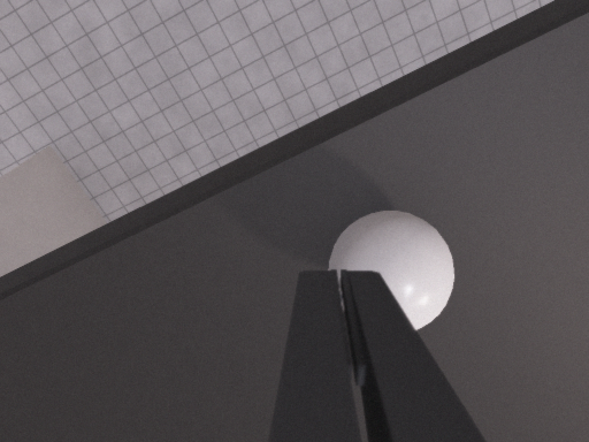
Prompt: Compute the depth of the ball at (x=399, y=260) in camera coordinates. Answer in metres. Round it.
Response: 0.15

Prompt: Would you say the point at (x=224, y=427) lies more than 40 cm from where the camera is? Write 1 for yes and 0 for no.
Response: 0

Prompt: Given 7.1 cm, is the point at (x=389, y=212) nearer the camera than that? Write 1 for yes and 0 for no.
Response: 0

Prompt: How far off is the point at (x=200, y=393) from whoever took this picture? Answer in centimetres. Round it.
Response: 22

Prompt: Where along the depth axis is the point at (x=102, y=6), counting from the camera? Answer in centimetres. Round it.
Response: 88

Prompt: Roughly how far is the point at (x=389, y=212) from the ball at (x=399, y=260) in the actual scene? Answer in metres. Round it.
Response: 0.02

